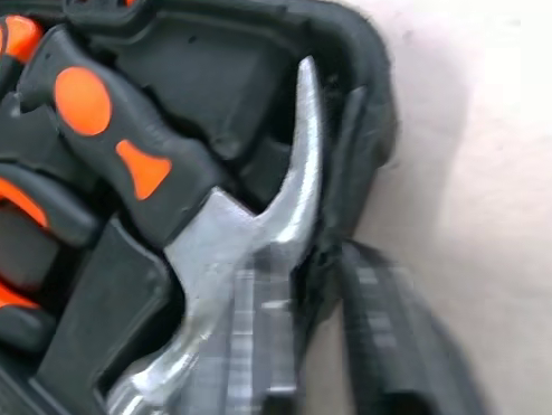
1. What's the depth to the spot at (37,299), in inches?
5.3 inches
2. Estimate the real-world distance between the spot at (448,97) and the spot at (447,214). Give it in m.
0.029 meters
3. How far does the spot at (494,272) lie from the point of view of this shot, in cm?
9.6 centimeters
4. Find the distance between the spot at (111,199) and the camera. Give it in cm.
12.7 centimeters
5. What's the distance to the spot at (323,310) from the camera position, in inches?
3.5 inches
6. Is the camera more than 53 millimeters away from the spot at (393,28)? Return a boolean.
true
